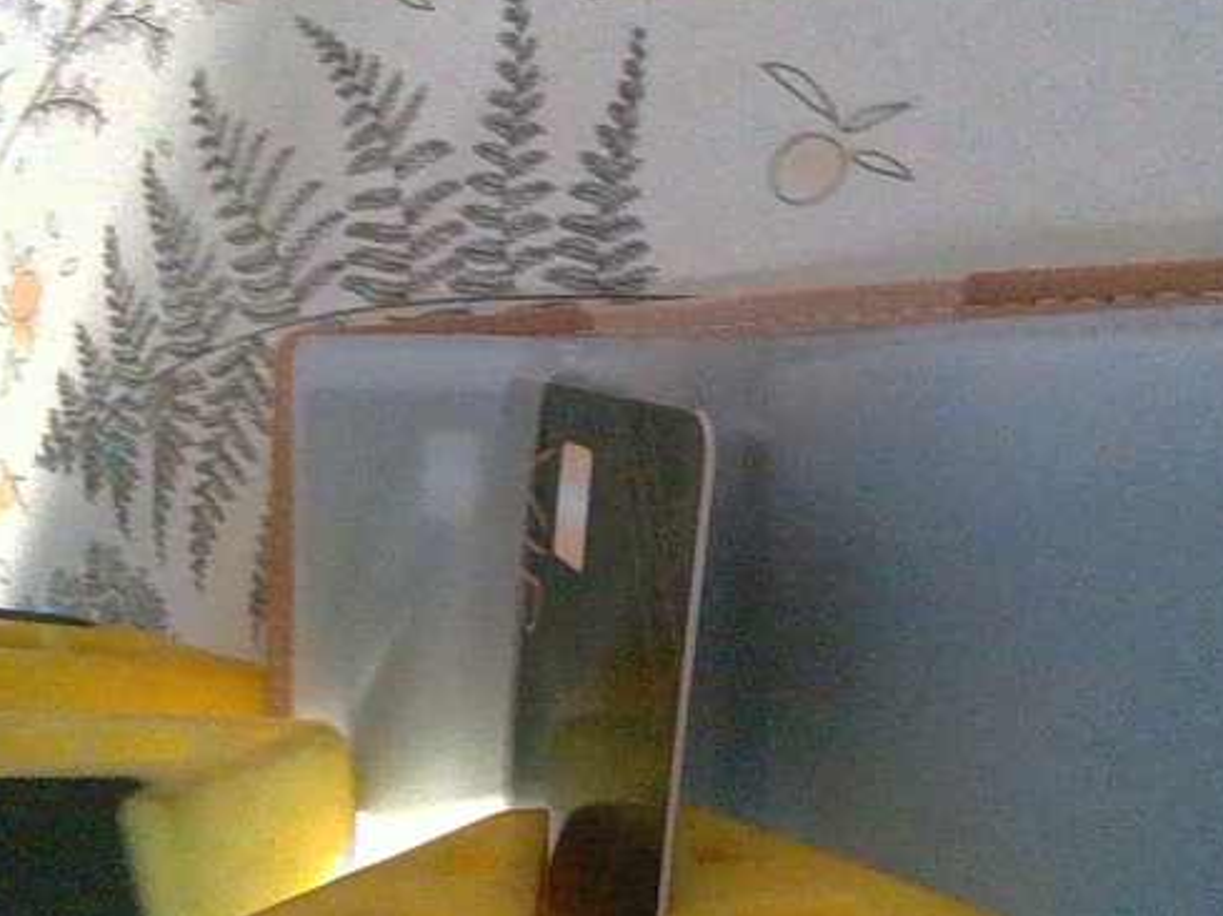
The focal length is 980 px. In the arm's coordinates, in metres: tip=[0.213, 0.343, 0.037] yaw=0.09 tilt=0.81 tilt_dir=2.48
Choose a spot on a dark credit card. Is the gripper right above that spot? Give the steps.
Dark credit card: pixel (614, 586)
Going straight down, the gripper lands at: (594, 857)
Offset right in the image ~ 0.001 m
Offset up in the image ~ 0.026 m
Image right, in the arm's axes = (cos(yaw), sin(yaw)) = (cos(0.09), sin(0.09)) = (0.996, 0.090)
Image up, in the arm's axes = (-sin(yaw), cos(yaw)) = (-0.090, 0.996)
Move = offset right * image right + offset up * image up = 0.001 * (0.996, 0.090) + 0.026 * (-0.090, 0.996) = (-0.001, 0.026) m
Target = tip + move = (0.213, 0.343) + (-0.001, 0.026) = (0.212, 0.369) m
Distance to move = sqrt((-0.001)**2 + 0.026**2) = 0.026 m
Lined up (within 0.02 m)? 0.026 >= 0.02, so no
